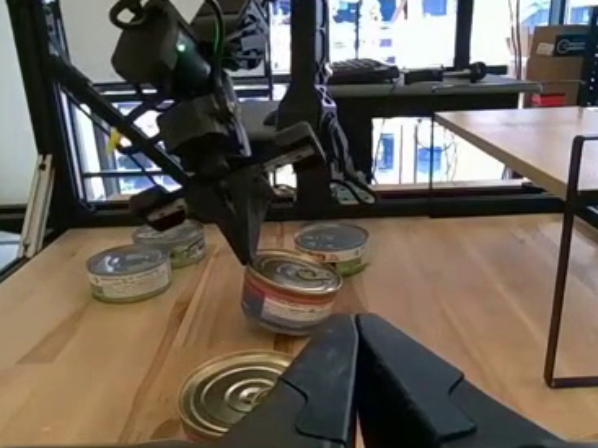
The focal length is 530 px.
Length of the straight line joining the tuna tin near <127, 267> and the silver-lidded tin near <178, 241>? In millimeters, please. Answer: Straight line: 87 millimeters.
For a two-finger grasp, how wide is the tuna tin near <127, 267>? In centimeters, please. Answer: 7.6 centimeters
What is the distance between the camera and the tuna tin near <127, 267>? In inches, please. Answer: Depth: 21.3 inches.
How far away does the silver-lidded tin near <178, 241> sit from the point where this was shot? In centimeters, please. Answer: About 61.6 centimeters.
